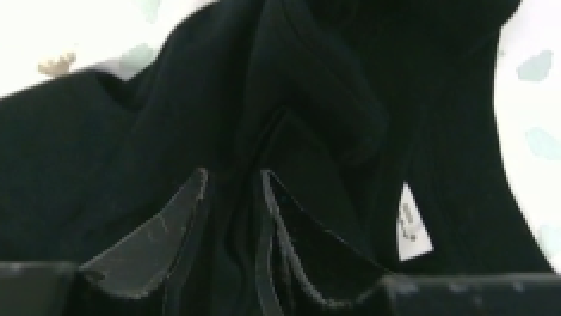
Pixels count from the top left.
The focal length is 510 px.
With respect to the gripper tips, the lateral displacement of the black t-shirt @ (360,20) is 40 mm right.
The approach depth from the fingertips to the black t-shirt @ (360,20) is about 47 mm.
